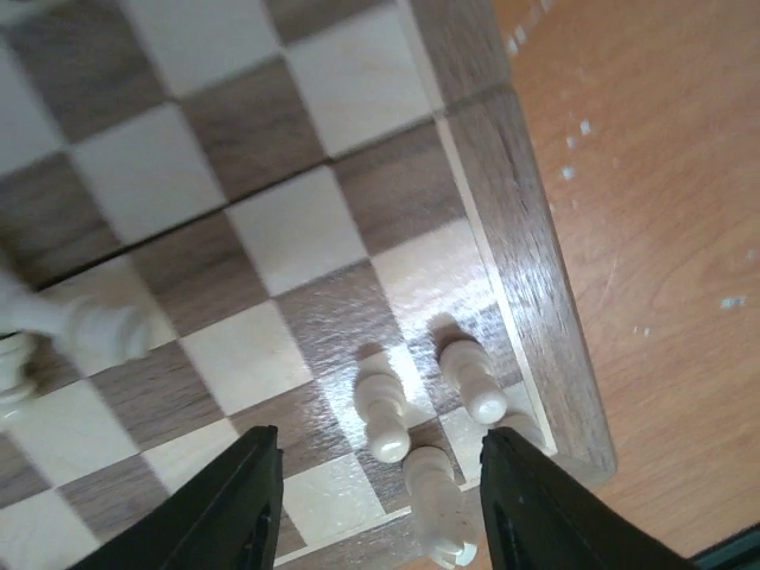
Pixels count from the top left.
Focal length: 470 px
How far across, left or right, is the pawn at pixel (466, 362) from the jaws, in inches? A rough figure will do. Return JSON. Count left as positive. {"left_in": -1}
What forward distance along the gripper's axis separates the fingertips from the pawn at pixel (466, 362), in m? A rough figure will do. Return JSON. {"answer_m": 0.04}
